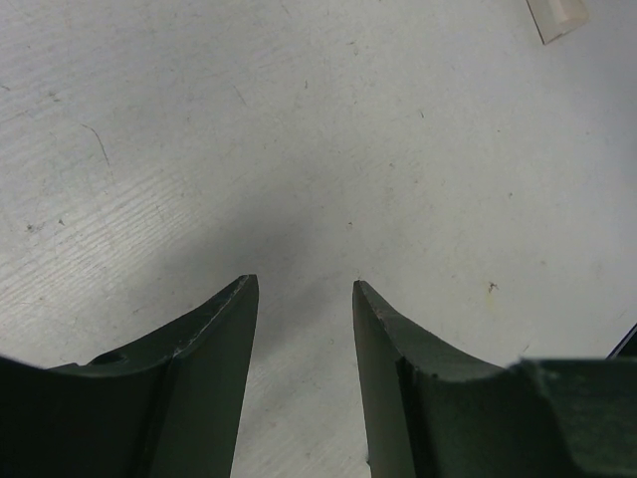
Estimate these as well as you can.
more distant of point (138, 143) / point (124, 386)	point (138, 143)
more distant of point (256, 342) / point (74, 306)	point (256, 342)
distance from camera to point (271, 416)	20 cm
